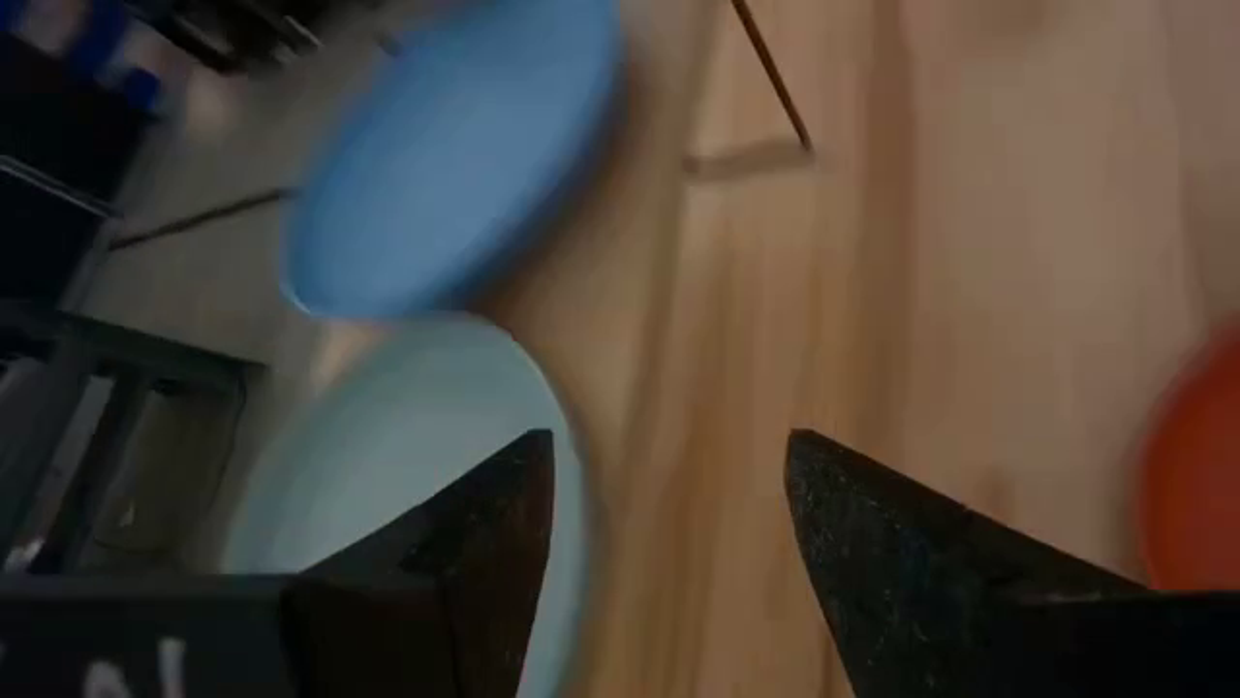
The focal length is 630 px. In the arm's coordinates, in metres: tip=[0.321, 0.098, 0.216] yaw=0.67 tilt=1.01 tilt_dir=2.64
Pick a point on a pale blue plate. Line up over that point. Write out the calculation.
Pale blue plate: at (446, 394)
Spot straight below the gripper: (916, 622)
Offset right in the picture ~ -0.138 m
Offset up in the picture ~ 0.080 m
Picture right, in the arm's axes = (cos(yaw), sin(yaw)) = (cos(0.67), sin(0.67)) = (0.784, 0.621)
Picture up, in the arm's axes = (-sin(yaw), cos(yaw)) = (-0.621, 0.784)
Move = offset right * picture right + offset up * picture up = -0.138 * (0.784, 0.621) + 0.080 * (-0.621, 0.784) = (-0.158, -0.023) m
New position = tip + move = (0.321, 0.098) + (-0.158, -0.023) = (0.163, 0.075) m
Distance to move = sqrt((-0.158)**2 + (-0.023)**2) = 0.160 m
Lined up before the move (within 0.02 m)? 0.160 >= 0.02, so no
